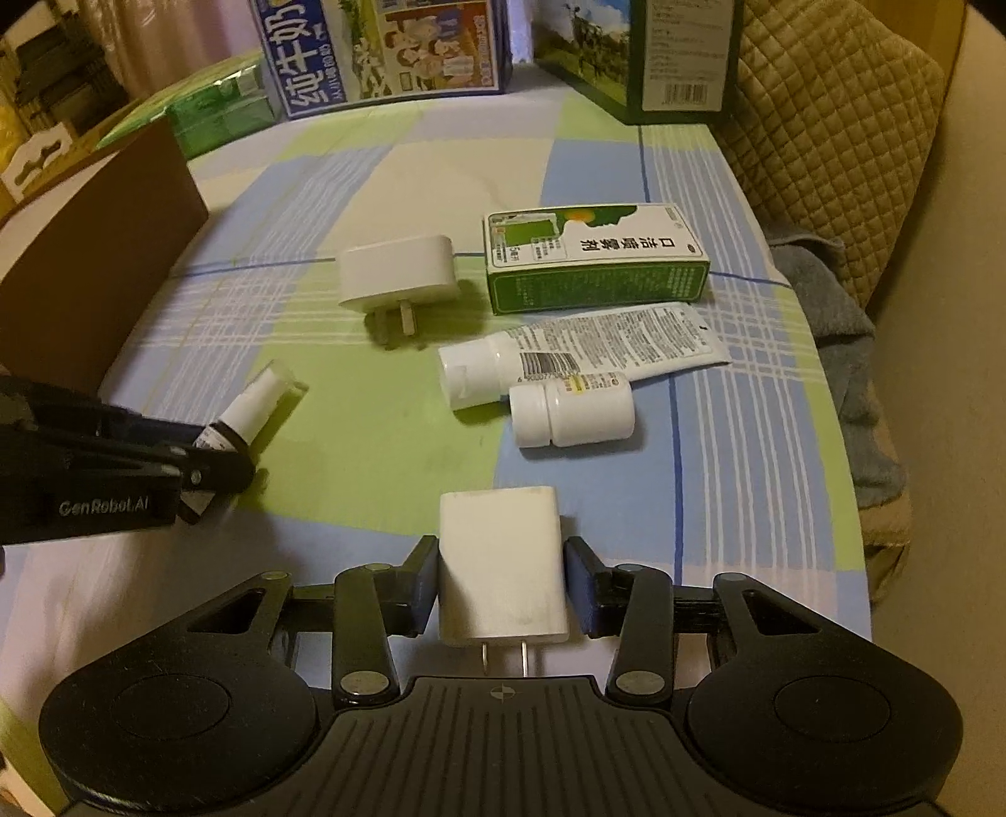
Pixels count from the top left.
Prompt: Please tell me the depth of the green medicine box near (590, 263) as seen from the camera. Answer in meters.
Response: 0.215 meters

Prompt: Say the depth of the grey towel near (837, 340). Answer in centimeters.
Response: 49.7 centimeters

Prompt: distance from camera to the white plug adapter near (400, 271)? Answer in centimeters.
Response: 20.3 centimeters

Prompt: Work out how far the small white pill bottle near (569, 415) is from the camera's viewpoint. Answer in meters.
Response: 0.177 meters

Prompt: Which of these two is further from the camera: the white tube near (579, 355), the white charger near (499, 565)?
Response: The white tube

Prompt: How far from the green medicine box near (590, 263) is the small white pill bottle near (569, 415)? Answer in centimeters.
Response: 8.6 centimeters

